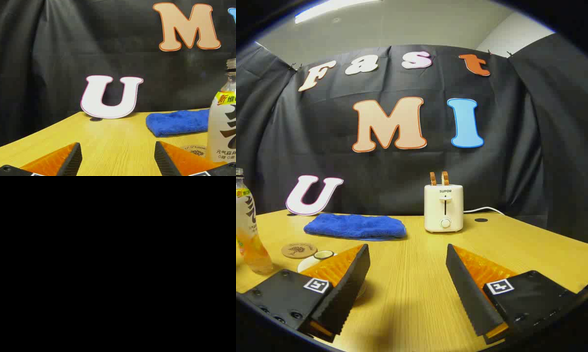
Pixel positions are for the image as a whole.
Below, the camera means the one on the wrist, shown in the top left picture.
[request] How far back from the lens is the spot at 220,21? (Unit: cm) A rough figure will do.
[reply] Its depth is about 60 centimetres.
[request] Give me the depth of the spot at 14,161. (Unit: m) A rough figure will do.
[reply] Somewhere near 0.21 metres.
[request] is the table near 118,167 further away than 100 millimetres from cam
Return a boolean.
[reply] True
